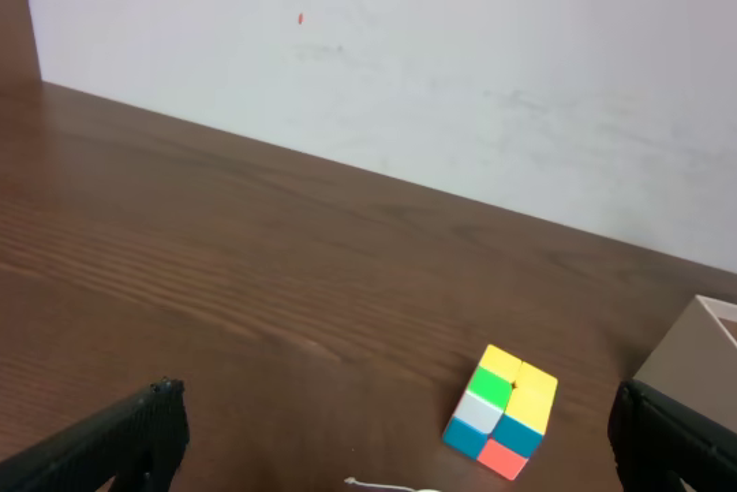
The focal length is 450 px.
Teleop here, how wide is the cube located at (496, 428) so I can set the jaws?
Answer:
49 millimeters
